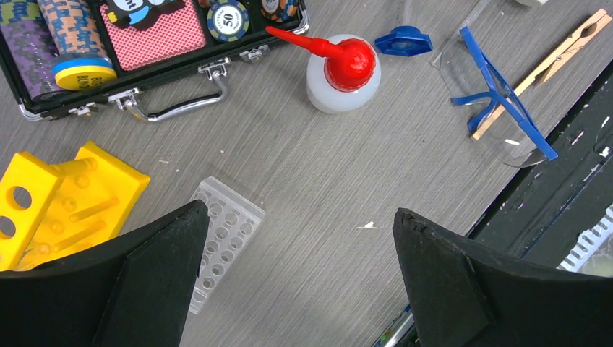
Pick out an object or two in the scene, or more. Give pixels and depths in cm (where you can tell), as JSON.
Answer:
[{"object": "blue-framed goggles", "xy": [499, 95]}, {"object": "yellow plastic tube rack", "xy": [66, 203], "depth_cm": 34.5}, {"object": "blue-capped clear tube", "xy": [403, 40]}, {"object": "grey wood-grain tabletop", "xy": [325, 181], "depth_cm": 35.6}, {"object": "red-capped white squeeze bottle", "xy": [340, 72], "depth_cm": 20.1}, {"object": "clear plastic tube rack", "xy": [225, 239]}]

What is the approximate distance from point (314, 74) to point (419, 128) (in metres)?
0.164

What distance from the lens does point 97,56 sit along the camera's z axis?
0.951ft

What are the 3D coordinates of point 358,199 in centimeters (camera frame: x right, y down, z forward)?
(6.0, 3.0, 36.0)

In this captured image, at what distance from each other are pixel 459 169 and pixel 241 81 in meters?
0.263

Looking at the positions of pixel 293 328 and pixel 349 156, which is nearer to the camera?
pixel 349 156

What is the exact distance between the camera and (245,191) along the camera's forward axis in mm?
358

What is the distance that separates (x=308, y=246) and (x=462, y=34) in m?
0.277

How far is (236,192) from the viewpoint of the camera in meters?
0.358

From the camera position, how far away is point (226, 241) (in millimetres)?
333

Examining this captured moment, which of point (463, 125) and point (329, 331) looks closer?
point (463, 125)

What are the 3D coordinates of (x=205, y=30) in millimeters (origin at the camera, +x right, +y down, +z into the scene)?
(-100, -142, 307)

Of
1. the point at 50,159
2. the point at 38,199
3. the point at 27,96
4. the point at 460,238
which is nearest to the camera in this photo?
the point at 460,238

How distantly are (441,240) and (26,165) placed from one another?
323 millimetres

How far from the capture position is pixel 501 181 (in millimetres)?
357

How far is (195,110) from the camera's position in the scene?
0.343 metres

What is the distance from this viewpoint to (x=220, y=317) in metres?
0.382

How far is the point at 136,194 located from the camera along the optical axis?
34.8cm
